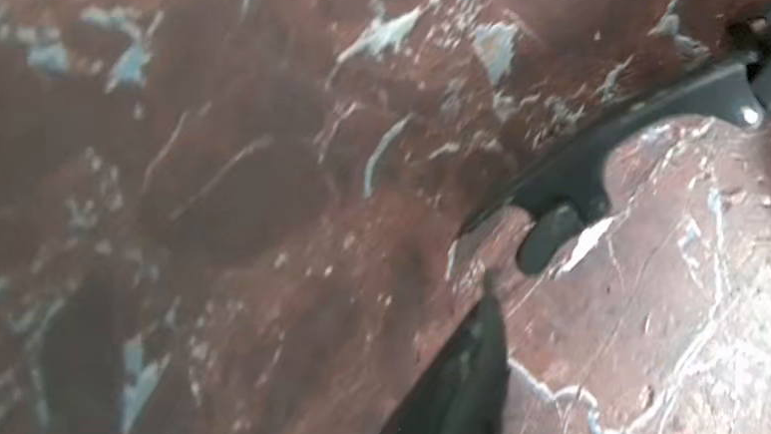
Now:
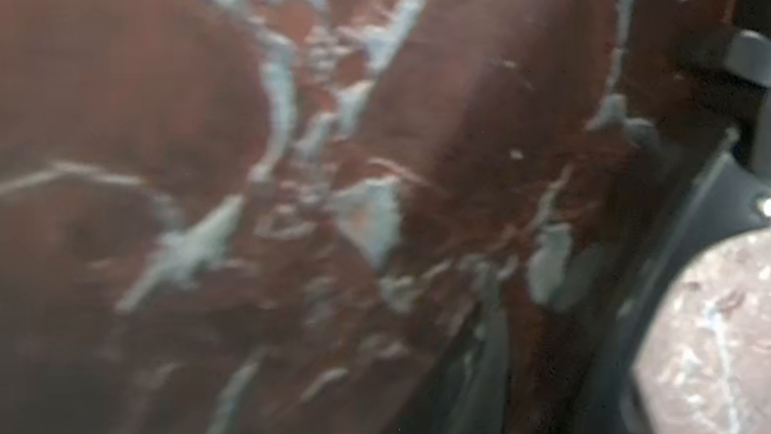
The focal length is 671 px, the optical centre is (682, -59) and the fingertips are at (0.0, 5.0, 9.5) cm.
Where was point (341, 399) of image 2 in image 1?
[452, 167]
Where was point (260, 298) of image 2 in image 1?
[418, 80]
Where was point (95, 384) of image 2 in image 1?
[313, 101]
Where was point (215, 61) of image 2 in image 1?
out of view
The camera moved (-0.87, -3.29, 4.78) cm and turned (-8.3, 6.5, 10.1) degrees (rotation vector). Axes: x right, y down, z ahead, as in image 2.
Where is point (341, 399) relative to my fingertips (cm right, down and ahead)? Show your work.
Match in image 1: (452, 167)
Lens distortion: small
With the camera's turn undone = (452, 167) rotated by (8.3, -6.5, -10.1) degrees = (411, 114)
Disparity in y = 114 - 399 = -285 px
Pixels from centre = 114 - (-59) = 173 px
Depth = (focal length × move down - pixels from centre × move ahead) / disparity = (671 × (-3.29) - 173 × 4.78) / (-285) = (-2207.59 - 826.94) / (-285) = -3034.53 / (-285) = 10.6 cm
Right of the camera ≈ -5.4 cm
Down from the camera ≈ 6.8 cm
Offset = (right, down, depth) - fingertips = (-5.4, 6.8, 10.6) - (0.0, 5.0, 9.5) = (-5.4, 1.8, 1.1) cm
Would the fingertips close on that exact spot? no
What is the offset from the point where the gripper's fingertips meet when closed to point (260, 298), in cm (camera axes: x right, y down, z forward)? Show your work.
Match in image 1: (418, 80)
Lens distortion: small
With the camera's turn undone = (418, 80) rotated by (8.3, -6.5, -10.1) degrees = (355, 37)
Disparity in y = 37 - 298 = -261 px
Pixels from centre = 37 - (-59) = 96 px
Depth = (focal length × move down - pixels from centre × move ahead) / disparity = (671 × (-3.29) - 96 × 4.78) / (-261) = (-2207.59 - 458.88) / (-261) = -2666.47 / (-261) = 10.2 cm
Right of the camera ≈ -6.4 cm
Down from the camera ≈ 5.1 cm
Offset = (right, down, depth) - fingertips = (-6.4, 5.1, 10.2) - (0.0, 5.0, 9.5) = (-6.4, 0.1, 0.7) cm
Would the fingertips close on that exact spot? no
